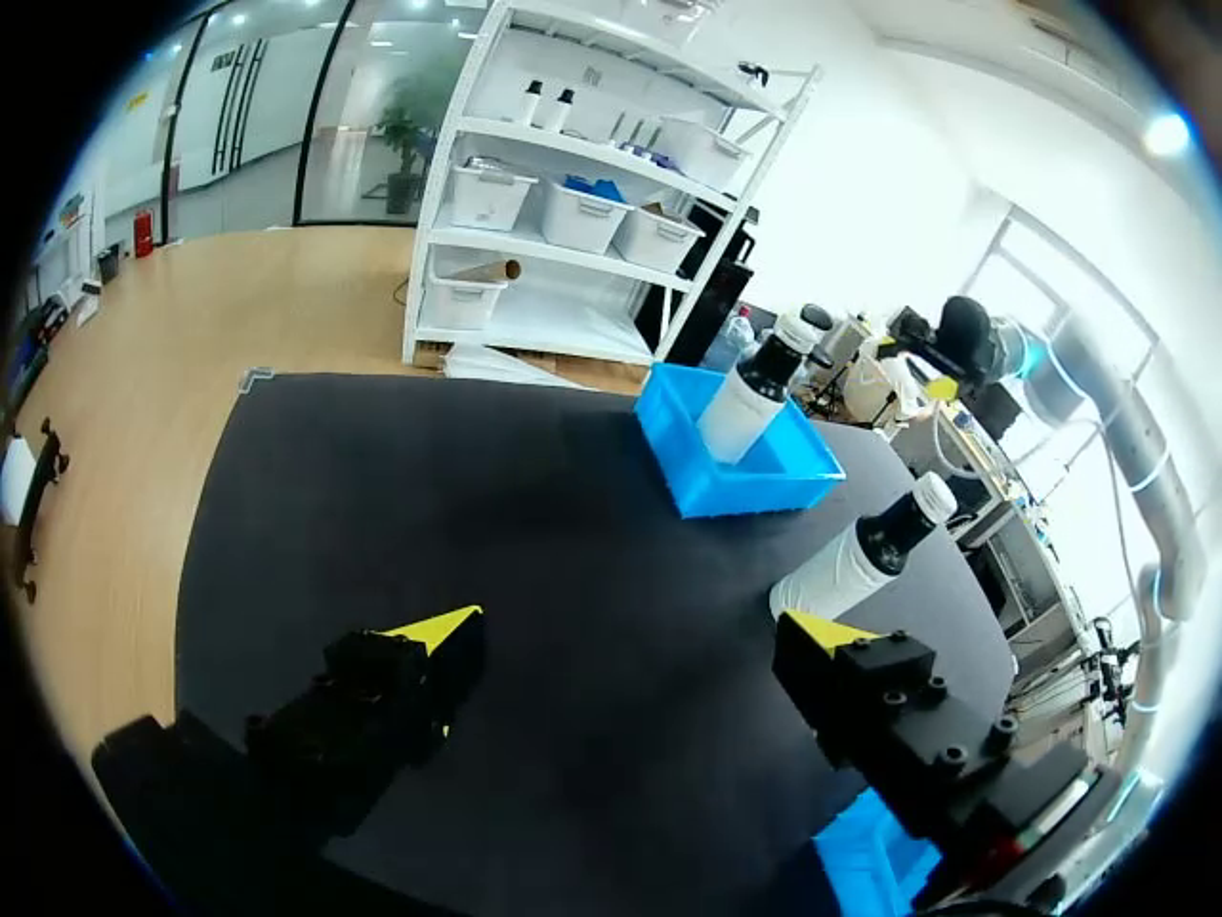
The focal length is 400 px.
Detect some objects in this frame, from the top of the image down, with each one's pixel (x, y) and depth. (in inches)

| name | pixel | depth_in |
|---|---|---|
| white storage bin | [705, 155] | 45.3 |
| white metal shelf | [608, 155] | 43.0 |
| white storage bin | [484, 197] | 42.7 |
| white storage bin | [571, 218] | 47.6 |
| white storage bin | [644, 237] | 53.2 |
| white metal shelf | [524, 241] | 47.9 |
| cardboard tube | [508, 270] | 52.3 |
| white storage bin | [453, 304] | 52.6 |
| white metal shelf | [522, 319] | 64.3 |
| white bottle | [751, 396] | 14.3 |
| blue plastic bin | [791, 467] | 20.5 |
| white bottle | [871, 553] | 11.0 |

